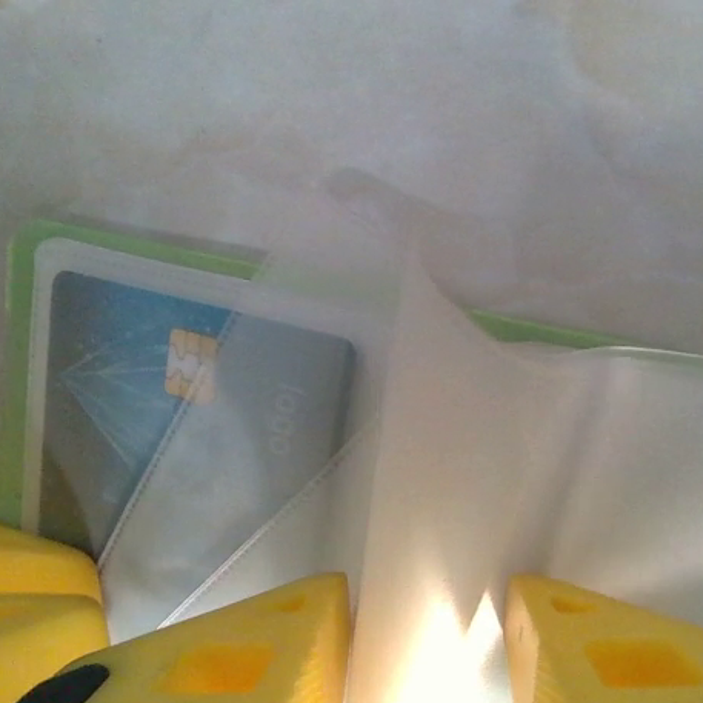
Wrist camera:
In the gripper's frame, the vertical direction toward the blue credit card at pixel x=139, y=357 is up.
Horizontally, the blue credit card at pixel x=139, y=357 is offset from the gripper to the left.
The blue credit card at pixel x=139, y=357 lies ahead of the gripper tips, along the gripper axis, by 2.6 centimetres.
